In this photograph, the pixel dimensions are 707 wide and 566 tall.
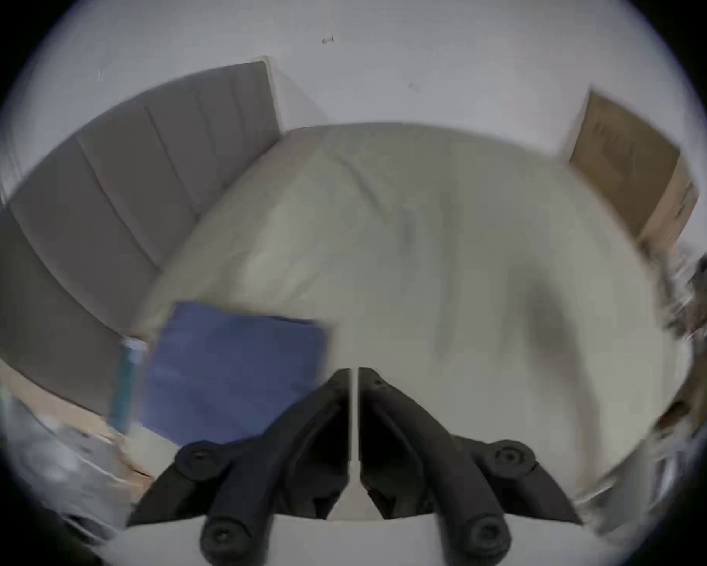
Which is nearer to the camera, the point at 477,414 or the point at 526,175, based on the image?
the point at 477,414

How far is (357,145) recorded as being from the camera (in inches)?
23.09

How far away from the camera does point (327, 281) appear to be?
29.2 centimetres

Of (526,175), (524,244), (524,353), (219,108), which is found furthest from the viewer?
(526,175)

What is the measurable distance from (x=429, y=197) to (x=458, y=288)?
218mm

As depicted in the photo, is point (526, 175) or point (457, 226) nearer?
point (457, 226)

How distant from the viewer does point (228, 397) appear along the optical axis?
0.640 feet

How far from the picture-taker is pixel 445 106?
666 mm

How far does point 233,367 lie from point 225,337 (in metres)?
0.042

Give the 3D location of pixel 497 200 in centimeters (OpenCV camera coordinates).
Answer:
(33.1, -19.0, 41.2)

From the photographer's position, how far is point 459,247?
0.323m

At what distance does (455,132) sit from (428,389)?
96.5 centimetres

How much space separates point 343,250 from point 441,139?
66.2 cm

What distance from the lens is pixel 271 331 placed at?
9.52 inches

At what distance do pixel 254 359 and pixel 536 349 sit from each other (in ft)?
1.186

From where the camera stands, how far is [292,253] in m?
0.326

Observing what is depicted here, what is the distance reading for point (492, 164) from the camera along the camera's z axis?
0.535 m

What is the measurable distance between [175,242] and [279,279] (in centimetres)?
29.9

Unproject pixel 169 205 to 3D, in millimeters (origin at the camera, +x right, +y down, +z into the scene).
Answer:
(-380, -158, 328)

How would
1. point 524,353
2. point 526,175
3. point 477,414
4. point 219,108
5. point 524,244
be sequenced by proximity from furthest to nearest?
point 526,175
point 219,108
point 524,244
point 524,353
point 477,414

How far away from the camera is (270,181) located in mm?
474

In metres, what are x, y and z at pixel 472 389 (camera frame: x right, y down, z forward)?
(0.133, 0.120, 0.204)

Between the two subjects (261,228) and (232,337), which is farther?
(261,228)
